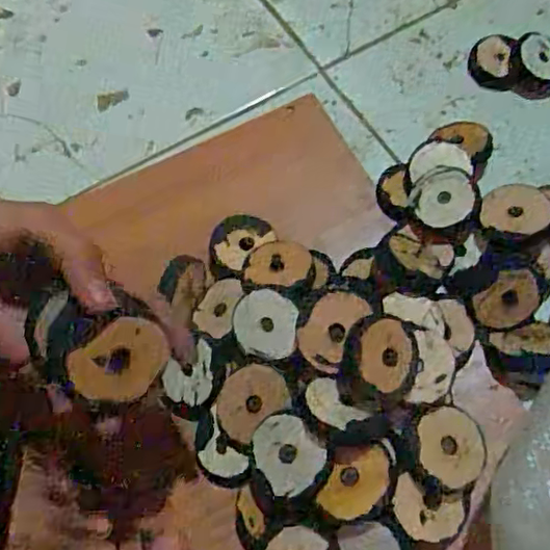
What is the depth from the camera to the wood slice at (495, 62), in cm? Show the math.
Edges: (492, 34), (492, 90)
Physical size parallel to the image plane ≈ 5.0 cm
Size in the image = 90 - 34 = 56 px
Focal length ≈ 620 px
Distance = focal length · physical size / size in the image = 620 · 5.0 / 56 = 55.4 cm
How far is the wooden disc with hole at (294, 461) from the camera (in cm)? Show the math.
Edges: (262, 422), (309, 487)
Physical size parallel to the image plane ≈ 4.7 cm
Size in the image = √((309 - 262)² + (487 - 422)²) = 80 px
Distance = focal length · physical size / size in the image = 620 · 4.7 / 80 = 36.4 cm
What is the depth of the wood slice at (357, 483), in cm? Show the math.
Edges: (353, 447), (353, 520)
Physical size parallel to the image plane ≈ 4.2 cm
Size in the image = 520 - 447 = 73 px
Distance = focal length · physical size / size in the image = 620 · 4.2 / 73 = 35.7 cm
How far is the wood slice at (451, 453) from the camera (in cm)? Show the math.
Edges: (452, 406), (452, 490)
Physical size parallel to the image plane ≈ 5.2 cm
Size in the image = 490 - 406 = 84 px
Distance = focal length · physical size / size in the image = 620 · 5.2 / 84 = 38.4 cm
